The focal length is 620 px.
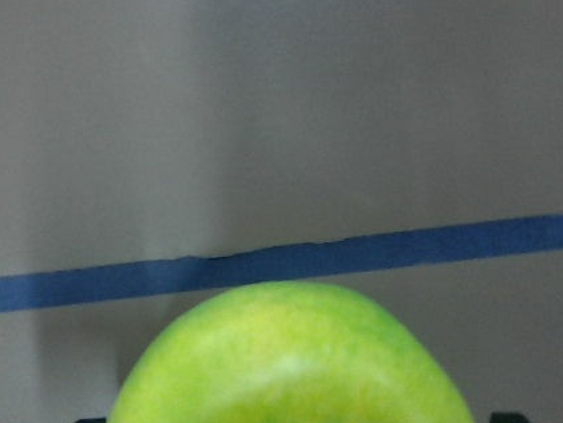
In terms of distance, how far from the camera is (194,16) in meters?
0.172

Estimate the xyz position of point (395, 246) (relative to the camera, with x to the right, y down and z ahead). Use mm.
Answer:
(31, 10, 174)

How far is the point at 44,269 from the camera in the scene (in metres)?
0.170

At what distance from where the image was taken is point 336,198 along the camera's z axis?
17.3 cm

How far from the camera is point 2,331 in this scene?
17.0cm

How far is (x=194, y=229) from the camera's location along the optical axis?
0.562ft

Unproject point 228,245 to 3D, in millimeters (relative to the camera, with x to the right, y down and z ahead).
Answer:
(-15, 9, 172)

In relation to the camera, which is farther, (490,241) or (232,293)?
(490,241)

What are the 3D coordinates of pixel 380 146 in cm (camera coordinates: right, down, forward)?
(2.7, -1.8, 17.3)

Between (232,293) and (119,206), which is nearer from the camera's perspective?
(232,293)

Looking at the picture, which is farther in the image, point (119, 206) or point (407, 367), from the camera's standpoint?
point (119, 206)

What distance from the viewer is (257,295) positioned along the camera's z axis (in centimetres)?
13.7

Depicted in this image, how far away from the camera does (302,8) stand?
173mm

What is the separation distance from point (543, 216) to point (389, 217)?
4.2 centimetres

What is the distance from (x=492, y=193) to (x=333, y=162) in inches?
1.75

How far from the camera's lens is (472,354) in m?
0.174

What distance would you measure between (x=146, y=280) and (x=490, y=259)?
95mm

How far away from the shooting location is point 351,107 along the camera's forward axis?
17.3 centimetres

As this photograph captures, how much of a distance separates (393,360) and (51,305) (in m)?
0.097

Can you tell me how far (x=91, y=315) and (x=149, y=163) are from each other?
0.045 meters

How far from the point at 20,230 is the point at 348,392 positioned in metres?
0.103
